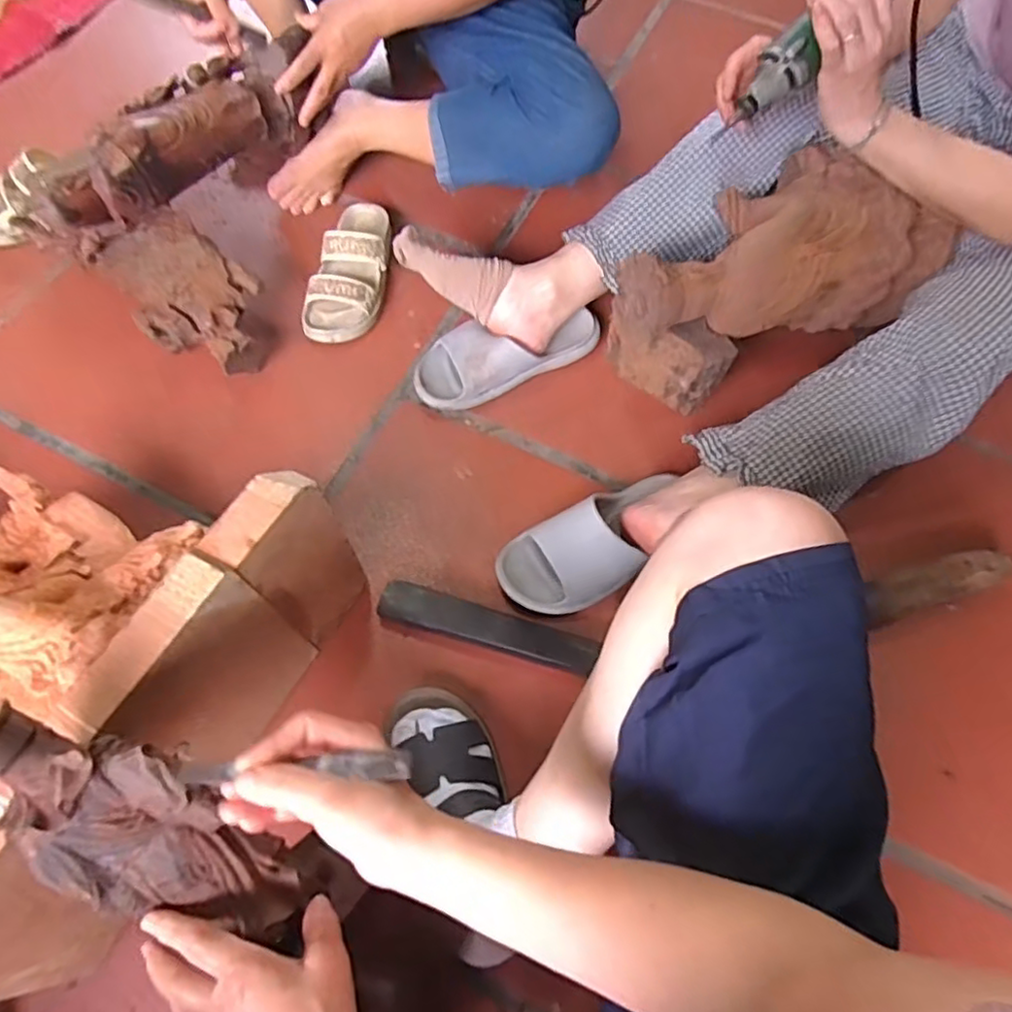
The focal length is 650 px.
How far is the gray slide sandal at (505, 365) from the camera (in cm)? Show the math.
Edge pixels: (414, 391), (590, 310)
True span ≈ 24.6 cm
Span in the image = √((590 - 414)² + (391 - 310)²) = 194 px
Depth = focal length · true span / span in the image = 650 · 24.6 / 194 = 82.4 cm
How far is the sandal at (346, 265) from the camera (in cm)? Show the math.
Edge pixels: (365, 202), (333, 345)
True span ≈ 19.4 cm
Span in the image = √((365 - 333)² + (345 - 202)²) = 147 px
Depth = focal length · true span / span in the image = 650 · 19.4 / 147 = 85.8 cm
